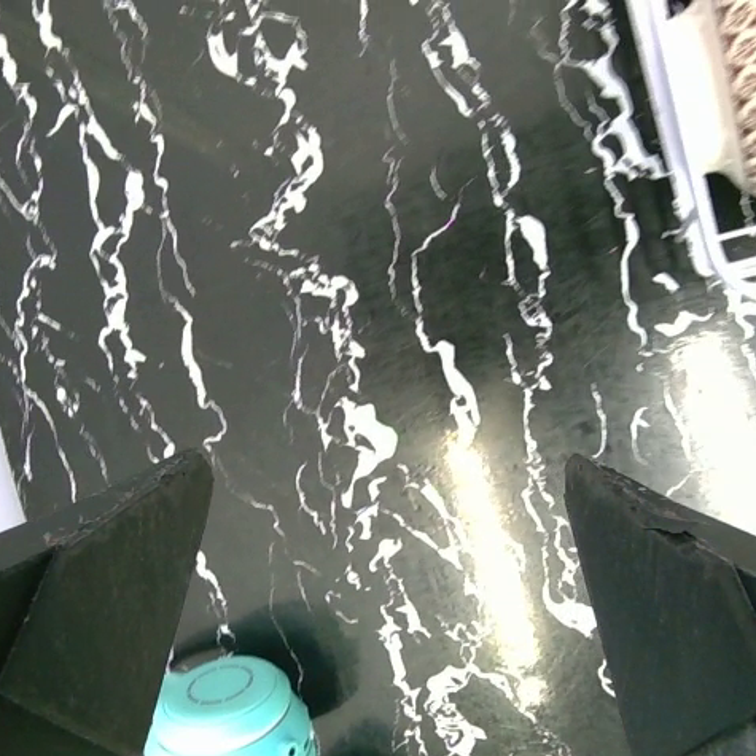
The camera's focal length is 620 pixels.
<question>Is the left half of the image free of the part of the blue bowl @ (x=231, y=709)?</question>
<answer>No</answer>
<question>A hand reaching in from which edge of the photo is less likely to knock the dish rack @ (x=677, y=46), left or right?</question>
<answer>Left</answer>
